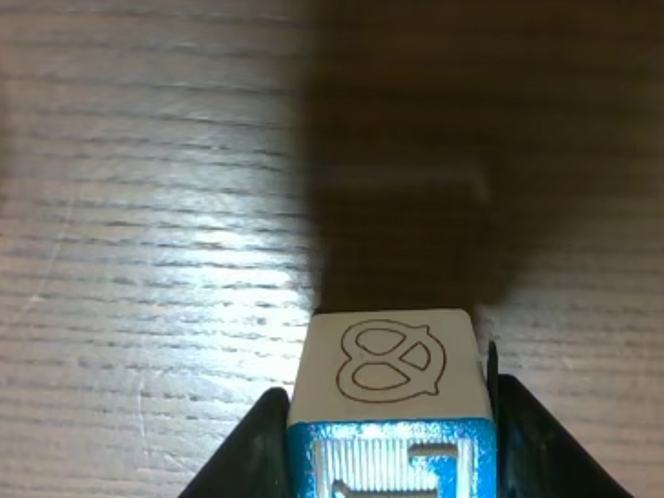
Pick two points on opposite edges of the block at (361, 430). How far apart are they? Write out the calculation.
True size ≈ 2.8 cm
Endpoints: (289, 430), (495, 430)
Size in pixels = 495 − 289 = 206 px
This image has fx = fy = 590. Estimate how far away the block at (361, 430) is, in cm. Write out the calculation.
Depth = focal length × true size ÷ size in pixels = 590 × 2.8 ÷ 206 = 8.0 cm
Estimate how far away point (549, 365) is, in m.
0.114
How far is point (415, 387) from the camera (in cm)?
8.7
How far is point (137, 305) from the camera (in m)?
0.111
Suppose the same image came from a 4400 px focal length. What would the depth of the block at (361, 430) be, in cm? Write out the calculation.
Depth = focal length × true size ÷ size in pixels = 4400 × 2.8 ÷ 206 = 59.8 cm
